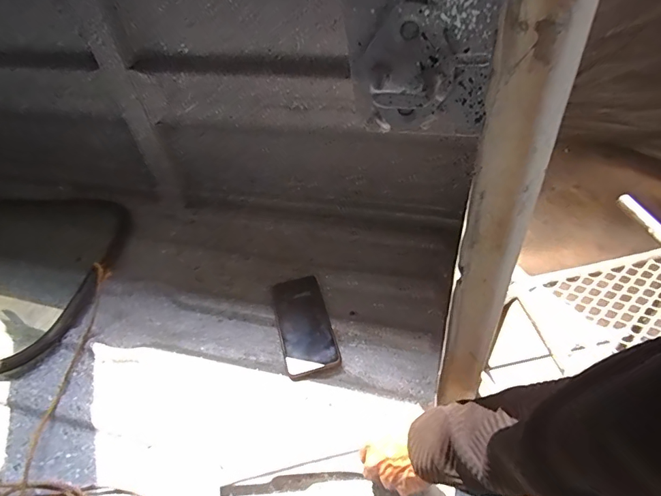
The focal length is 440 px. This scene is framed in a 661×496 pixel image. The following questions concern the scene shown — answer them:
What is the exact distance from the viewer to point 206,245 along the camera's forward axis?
2.771 ft

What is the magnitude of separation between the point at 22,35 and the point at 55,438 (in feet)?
2.273

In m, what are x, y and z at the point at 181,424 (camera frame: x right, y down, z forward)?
(-0.205, 0.243, 0.607)

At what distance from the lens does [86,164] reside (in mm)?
960

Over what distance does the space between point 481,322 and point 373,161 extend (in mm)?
426

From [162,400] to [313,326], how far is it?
240mm

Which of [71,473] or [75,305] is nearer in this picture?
[71,473]

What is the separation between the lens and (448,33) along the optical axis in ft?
0.672

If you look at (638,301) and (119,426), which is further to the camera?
(638,301)

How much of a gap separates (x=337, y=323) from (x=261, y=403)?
0.164 metres

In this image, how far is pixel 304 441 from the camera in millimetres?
572

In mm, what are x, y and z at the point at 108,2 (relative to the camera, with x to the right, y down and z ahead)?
(-348, -384, 691)

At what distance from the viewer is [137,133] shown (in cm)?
83.6

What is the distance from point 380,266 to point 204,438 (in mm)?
378

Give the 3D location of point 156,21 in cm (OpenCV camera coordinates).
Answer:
(-27.8, -36.1, 70.5)

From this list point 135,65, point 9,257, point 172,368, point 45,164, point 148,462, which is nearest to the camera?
point 148,462

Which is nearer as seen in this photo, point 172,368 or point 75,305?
point 172,368

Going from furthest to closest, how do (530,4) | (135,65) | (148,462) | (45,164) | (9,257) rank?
(45,164) → (9,257) → (135,65) → (148,462) → (530,4)

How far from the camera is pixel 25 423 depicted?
0.636m

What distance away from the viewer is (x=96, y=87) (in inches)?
31.08

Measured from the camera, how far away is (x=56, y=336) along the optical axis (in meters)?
0.720

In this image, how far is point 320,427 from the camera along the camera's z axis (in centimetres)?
58.2

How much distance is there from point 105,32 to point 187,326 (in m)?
0.492
